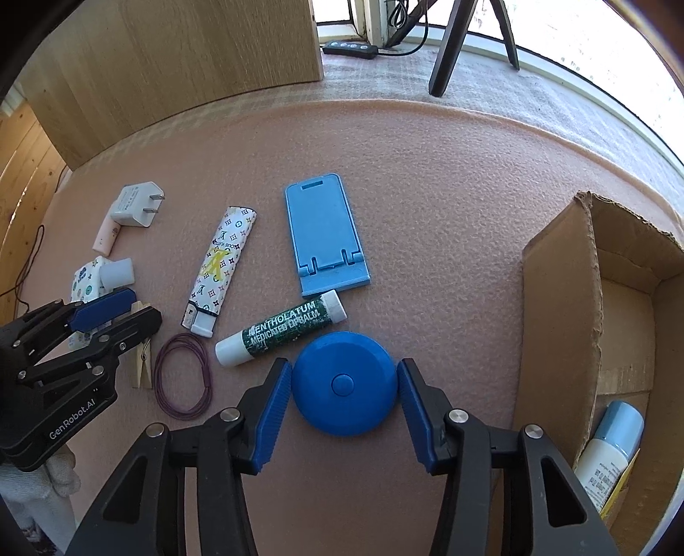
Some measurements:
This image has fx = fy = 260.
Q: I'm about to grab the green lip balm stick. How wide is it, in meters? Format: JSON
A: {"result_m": 0.014}
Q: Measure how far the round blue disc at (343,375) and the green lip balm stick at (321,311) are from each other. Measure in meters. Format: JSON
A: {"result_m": 0.031}
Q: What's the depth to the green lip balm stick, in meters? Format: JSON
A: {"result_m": 0.121}
